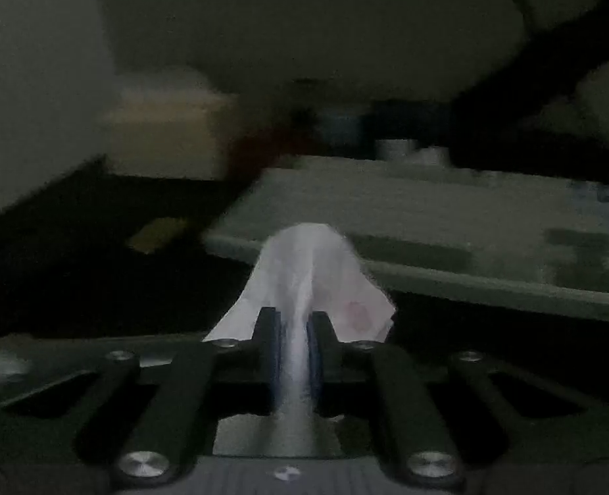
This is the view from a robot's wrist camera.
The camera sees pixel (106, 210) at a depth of 17.9 in.
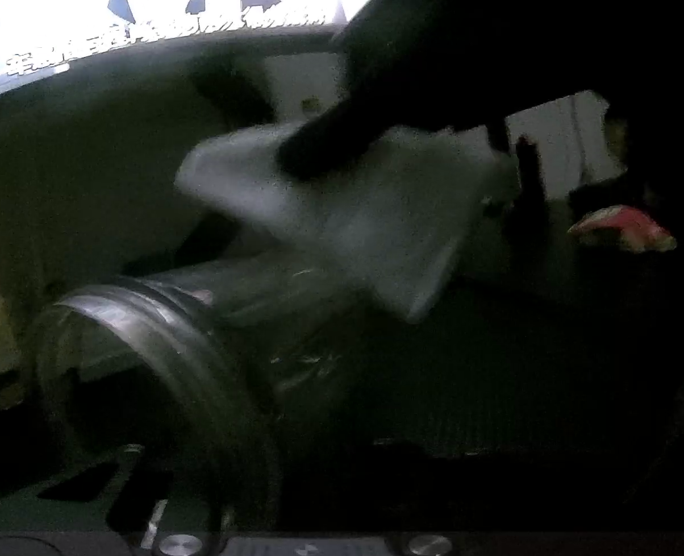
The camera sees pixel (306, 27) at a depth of 20.8 in.
